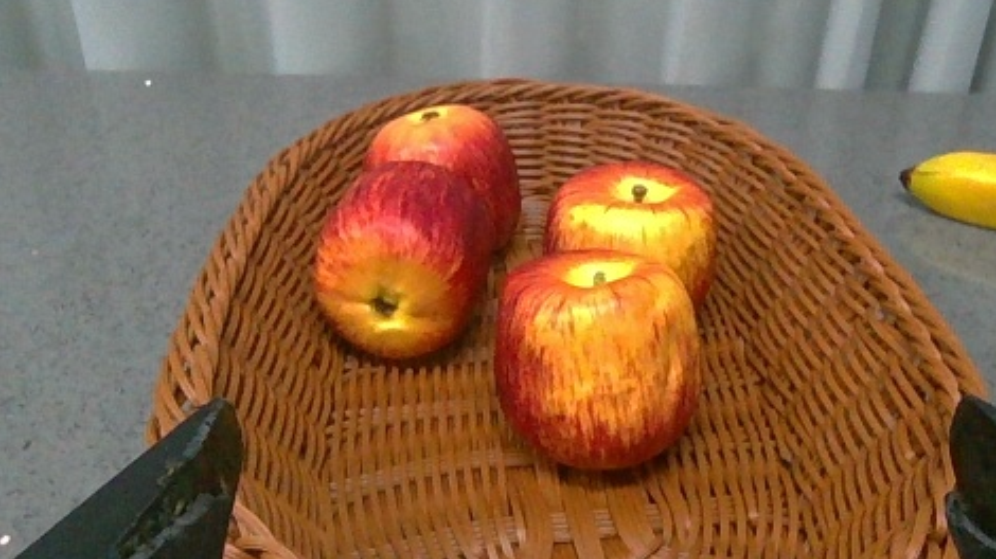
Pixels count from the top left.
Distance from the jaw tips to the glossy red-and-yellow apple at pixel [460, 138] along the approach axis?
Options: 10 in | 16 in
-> 10 in
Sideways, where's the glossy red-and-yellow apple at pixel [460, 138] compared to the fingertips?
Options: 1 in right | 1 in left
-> 1 in left
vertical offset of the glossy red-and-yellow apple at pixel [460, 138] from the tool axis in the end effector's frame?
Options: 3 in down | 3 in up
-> 3 in down
